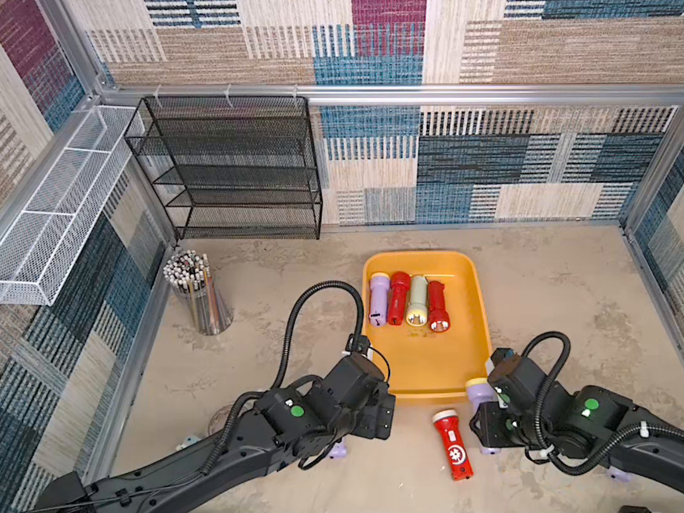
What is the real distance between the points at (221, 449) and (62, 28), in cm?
79.6
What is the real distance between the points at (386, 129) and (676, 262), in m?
0.718
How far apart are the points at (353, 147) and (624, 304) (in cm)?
70.4
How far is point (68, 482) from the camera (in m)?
0.434
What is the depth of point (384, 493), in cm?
82.5
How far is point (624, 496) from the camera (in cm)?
82.1
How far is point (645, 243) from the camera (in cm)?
120.6
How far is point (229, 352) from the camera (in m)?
1.029
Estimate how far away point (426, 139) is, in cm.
107.6
